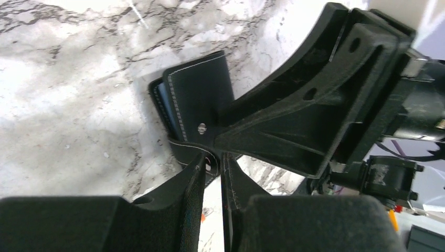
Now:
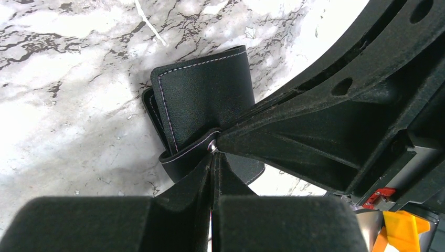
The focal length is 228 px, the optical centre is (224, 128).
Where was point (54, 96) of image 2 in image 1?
[54, 57]
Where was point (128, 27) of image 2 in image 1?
[118, 10]
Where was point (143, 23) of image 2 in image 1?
[130, 8]
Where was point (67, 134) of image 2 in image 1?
[62, 92]
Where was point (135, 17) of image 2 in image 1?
[124, 2]
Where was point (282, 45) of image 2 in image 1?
[248, 43]
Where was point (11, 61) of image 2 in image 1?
[21, 23]
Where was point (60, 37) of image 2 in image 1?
[62, 9]
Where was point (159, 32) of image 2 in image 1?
[143, 17]
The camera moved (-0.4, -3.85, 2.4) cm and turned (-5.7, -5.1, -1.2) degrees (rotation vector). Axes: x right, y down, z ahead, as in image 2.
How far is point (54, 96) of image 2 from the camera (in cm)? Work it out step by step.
In image 1: (54, 57)
Lens distortion: small
Without the rotation = (54, 57) rotated by (5.7, 5.1, 1.2) degrees = (80, 33)
Shift in y = 33 - 96 = -63 px
Pixels from centre = 33 - 128 = -95 px
Depth = (focal length * move down - pixels from centre * move ahead) / shift = (228 * (-3.85) - (-95) * 2.4) / (-63) = (-877.8 - (-228)) / (-63) = -649.8 / (-63) = 10.3 cm
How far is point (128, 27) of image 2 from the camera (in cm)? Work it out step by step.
In image 1: (118, 10)
Lens distortion: small
Without the rotation = (118, 10) rotated by (5.7, 5.1, 1.2) degrees = (139, -17)
Shift in y = -17 - 27 = -44 px
Pixels from centre = -17 - 128 = -145 px
Depth = (focal length * move down - pixels from centre * move ahead) / shift = (228 * (-3.85) - (-145) * 2.4) / (-44) = (-877.8 - (-348)) / (-44) = -529.8 / (-44) = 12.0 cm
